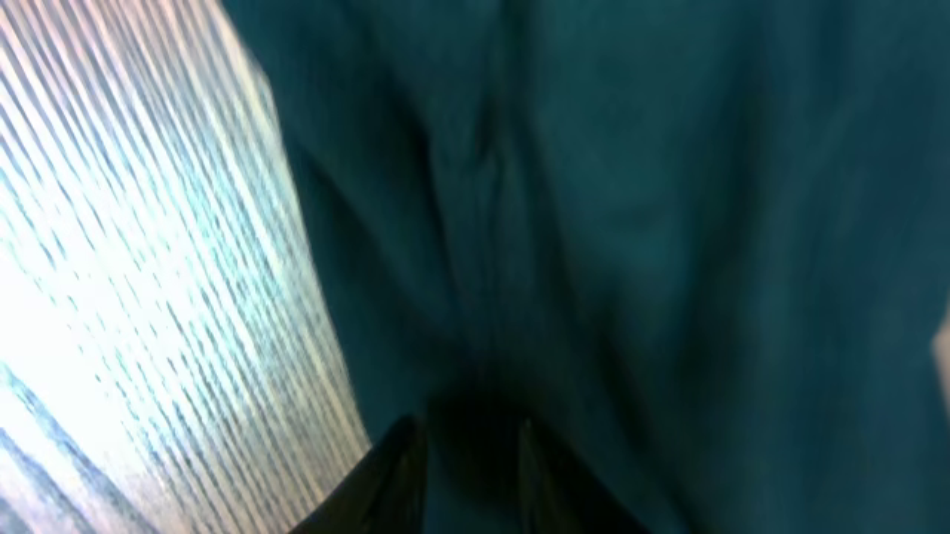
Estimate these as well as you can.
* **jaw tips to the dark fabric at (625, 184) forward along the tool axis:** 4 centimeters
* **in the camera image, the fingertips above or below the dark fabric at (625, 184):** below
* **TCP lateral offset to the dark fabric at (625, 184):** 4 centimeters right
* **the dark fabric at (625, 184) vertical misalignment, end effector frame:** 4 centimeters up
